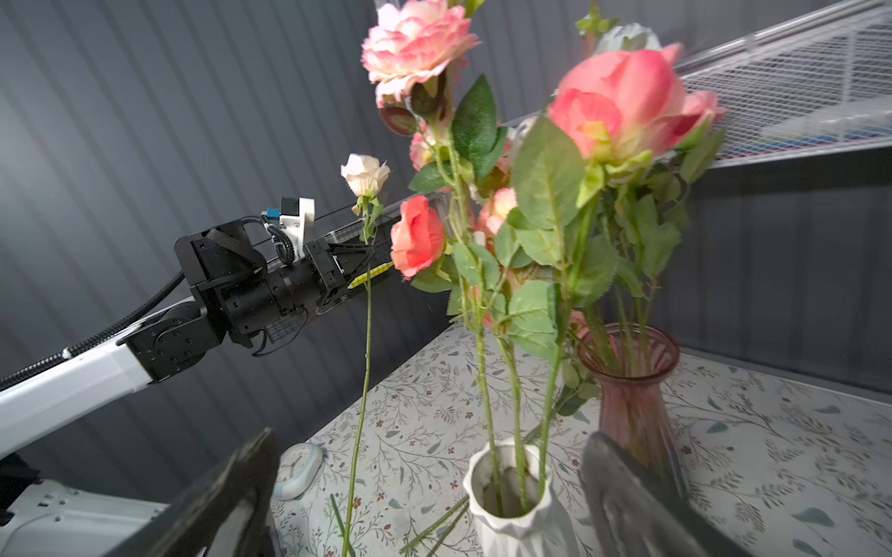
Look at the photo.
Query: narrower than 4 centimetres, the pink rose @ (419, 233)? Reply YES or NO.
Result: NO.
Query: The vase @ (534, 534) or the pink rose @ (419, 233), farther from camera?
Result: The pink rose sits farther back.
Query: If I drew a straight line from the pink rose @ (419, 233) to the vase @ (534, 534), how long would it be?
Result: Best guess: 9.5 inches.
